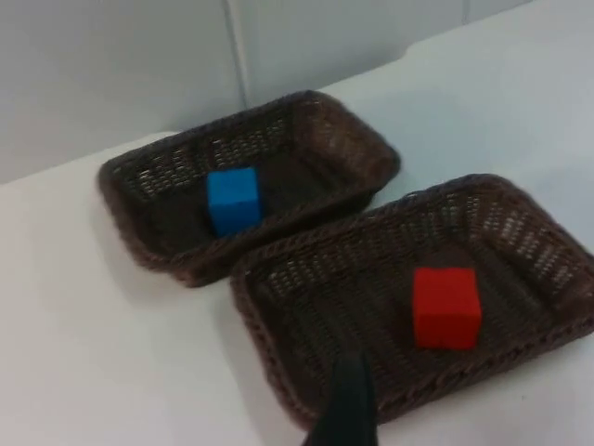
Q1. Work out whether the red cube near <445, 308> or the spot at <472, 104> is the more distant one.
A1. The farther one is the spot at <472, 104>.

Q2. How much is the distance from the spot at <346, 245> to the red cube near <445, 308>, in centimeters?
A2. Estimated: 11.9 cm.

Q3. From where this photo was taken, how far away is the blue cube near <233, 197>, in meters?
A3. Approximately 0.566 m.

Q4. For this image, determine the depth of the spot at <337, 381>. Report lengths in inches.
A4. Depth: 4.0 in.

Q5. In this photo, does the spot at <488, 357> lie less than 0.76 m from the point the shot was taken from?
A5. yes

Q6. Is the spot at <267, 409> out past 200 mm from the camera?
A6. yes

